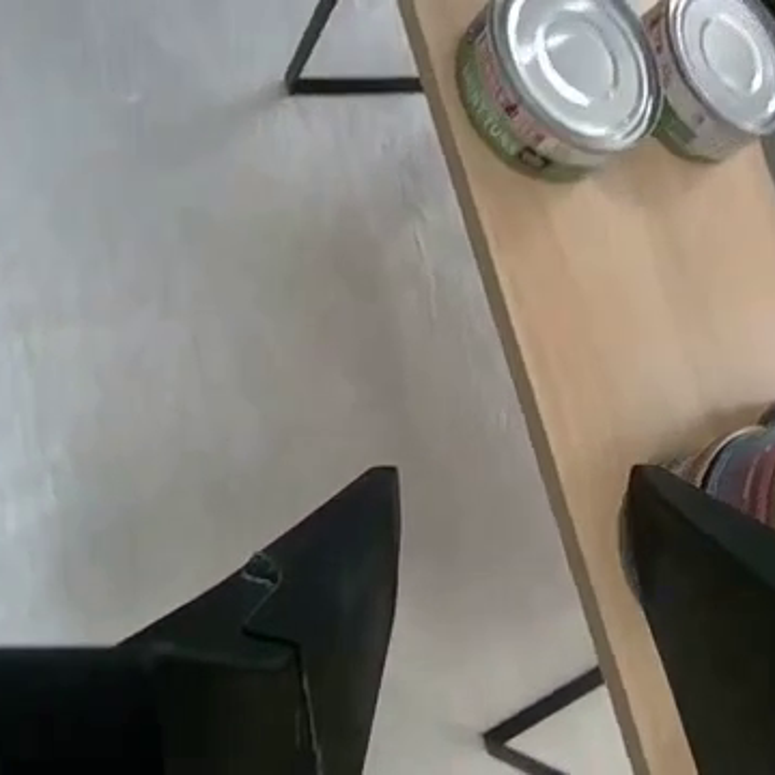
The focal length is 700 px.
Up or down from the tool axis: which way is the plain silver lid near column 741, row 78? up
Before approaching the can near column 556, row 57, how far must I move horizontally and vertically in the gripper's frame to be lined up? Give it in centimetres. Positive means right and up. (2.6, 8.0)
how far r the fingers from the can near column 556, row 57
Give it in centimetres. 22.7
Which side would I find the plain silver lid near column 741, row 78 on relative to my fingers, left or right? right
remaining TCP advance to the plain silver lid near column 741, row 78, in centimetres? 26.9
